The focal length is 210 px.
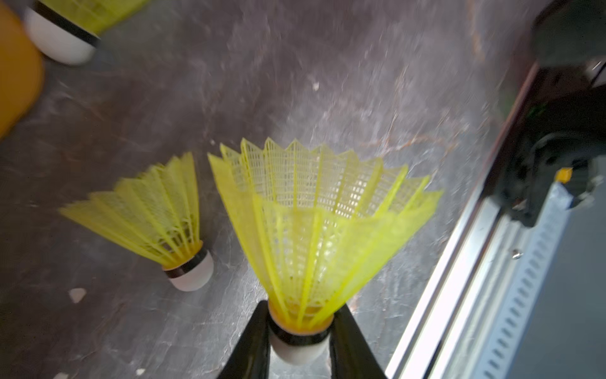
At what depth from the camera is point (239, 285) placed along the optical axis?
161mm

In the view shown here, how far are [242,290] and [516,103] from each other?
0.338m

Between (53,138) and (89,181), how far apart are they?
1.29 inches

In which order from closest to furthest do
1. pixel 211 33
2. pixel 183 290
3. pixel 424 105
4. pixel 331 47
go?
pixel 183 290
pixel 211 33
pixel 331 47
pixel 424 105

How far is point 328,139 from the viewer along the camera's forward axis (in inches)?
7.20

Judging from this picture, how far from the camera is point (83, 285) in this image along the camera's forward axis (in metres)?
0.138

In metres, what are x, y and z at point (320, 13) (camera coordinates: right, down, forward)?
(0.018, -0.142, 0.185)

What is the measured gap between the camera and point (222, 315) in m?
0.158

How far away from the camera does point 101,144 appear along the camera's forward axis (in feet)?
0.470

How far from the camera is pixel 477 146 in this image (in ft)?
0.735

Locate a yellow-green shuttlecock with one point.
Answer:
[314, 223]

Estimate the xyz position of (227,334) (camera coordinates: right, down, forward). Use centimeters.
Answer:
(-5.4, 10.2, 15.8)

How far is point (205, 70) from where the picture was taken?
0.160 metres

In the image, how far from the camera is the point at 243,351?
0.061 m

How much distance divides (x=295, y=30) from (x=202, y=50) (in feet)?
0.254

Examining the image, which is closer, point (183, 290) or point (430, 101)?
point (183, 290)

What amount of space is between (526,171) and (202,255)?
0.310 meters

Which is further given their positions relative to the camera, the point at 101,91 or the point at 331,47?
the point at 331,47
